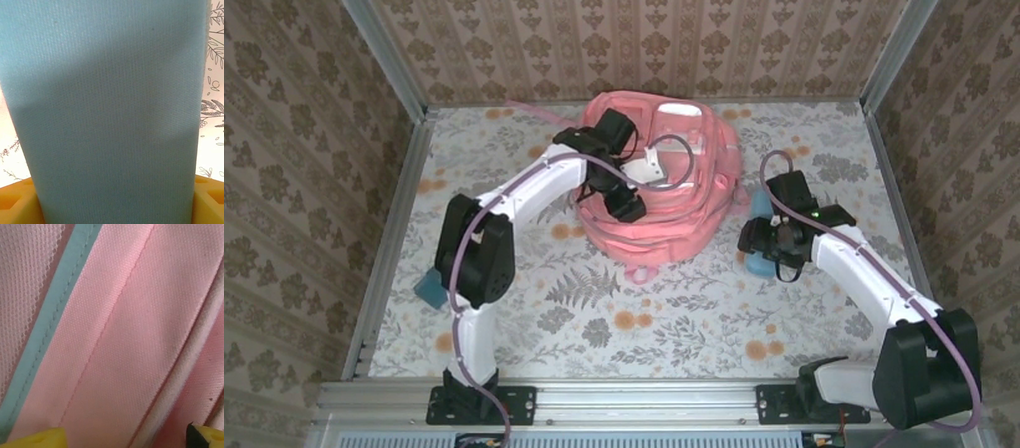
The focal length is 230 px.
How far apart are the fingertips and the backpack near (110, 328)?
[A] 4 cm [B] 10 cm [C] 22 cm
A

